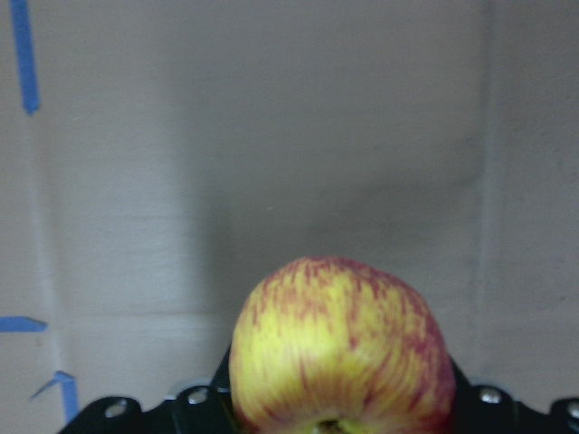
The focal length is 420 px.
Compare pixel column 448, row 21 with the apple at column 339, row 347: which one is closer to the camera?
the apple at column 339, row 347
Compare pixel column 317, row 410 with pixel column 457, row 84: which one is closer to the camera?
pixel column 317, row 410
Compare pixel column 142, row 183 with pixel column 259, row 331: which one is closer to the camera?
pixel column 259, row 331
Compare pixel column 10, row 343 with pixel column 418, row 326: which one is closer to the camera?
pixel column 418, row 326
The apple at column 339, row 347 from pixel column 10, row 343, distance?
25.7 centimeters
How far apart, point to point, are pixel column 317, row 410 and pixel column 142, row 183?
17.8 centimeters
